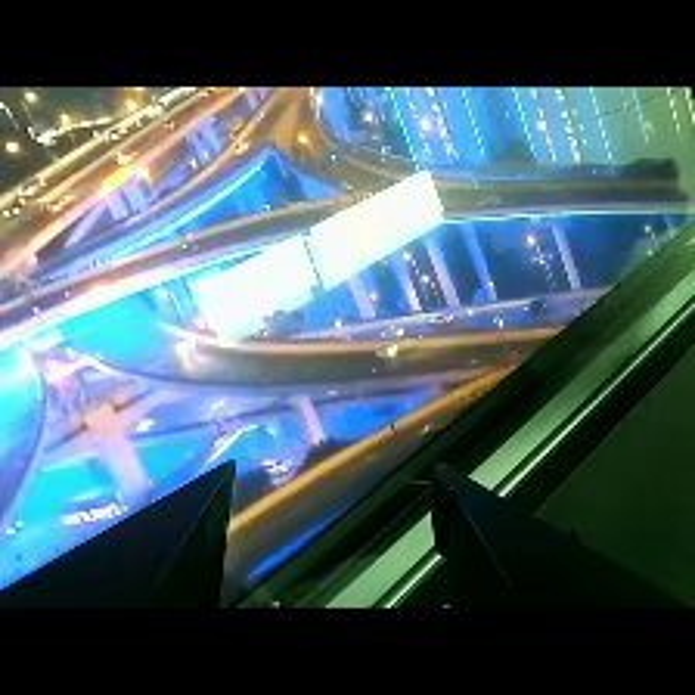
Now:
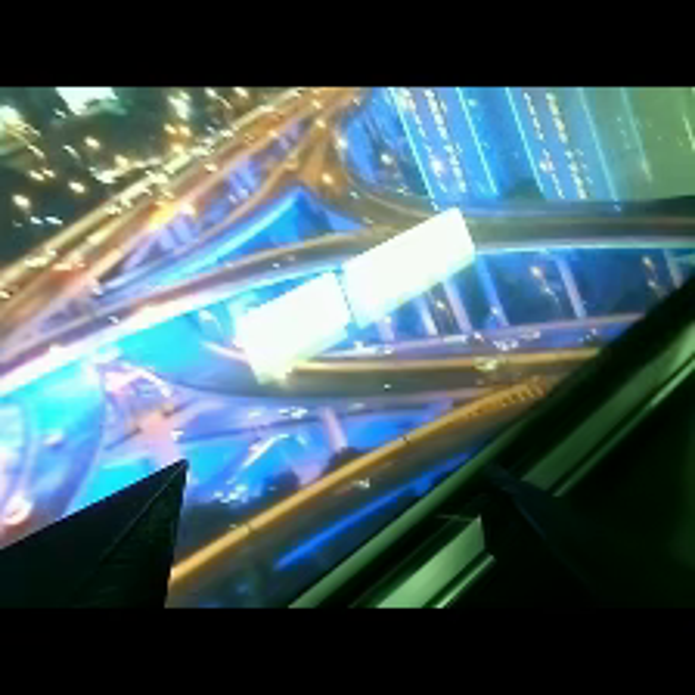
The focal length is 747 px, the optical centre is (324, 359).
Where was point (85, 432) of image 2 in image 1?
[22, 431]
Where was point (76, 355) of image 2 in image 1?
[9, 342]
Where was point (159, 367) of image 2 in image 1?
[108, 354]
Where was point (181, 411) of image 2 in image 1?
[134, 404]
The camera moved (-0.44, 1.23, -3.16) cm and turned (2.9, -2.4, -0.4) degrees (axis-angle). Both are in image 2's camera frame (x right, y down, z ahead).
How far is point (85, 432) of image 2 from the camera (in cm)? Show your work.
In image 1: (22, 431)
Lens distortion: small
With the camera's turn undone = (22, 431) rotated by (-2.9, 2.4, 0.4) degrees = (56, 466)
Shift in y = 466 − 432 = 34 px
Pixels from centre = 466 − 359 = 107 px
Depth = (focal length × move down − pixels from centre × move ahead) ÷ shift = (747 × 1.23 − 107 × (-3.16)) ÷ 34 = (918.81 − (-338.12)) ÷ 34 = 1256.93 ÷ 34 = 37.0 cm
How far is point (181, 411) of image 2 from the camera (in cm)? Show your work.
In image 1: (134, 404)
Lens distortion: small
With the camera's turn undone = (134, 404) rotated by (-2.9, 2.4, 0.4) degrees = (166, 440)
Shift in y = 440 − 411 = 29 px
Pixels from centre = 440 − 359 = 81 px
Depth = (focal length × move down − pixels from centre × move ahead) ÷ shift = (747 × 1.23 − 81 × (-3.16)) ÷ 29 = (918.81 − (-255.96)) ÷ 29 = 1174.77 ÷ 29 = 40.5 cm
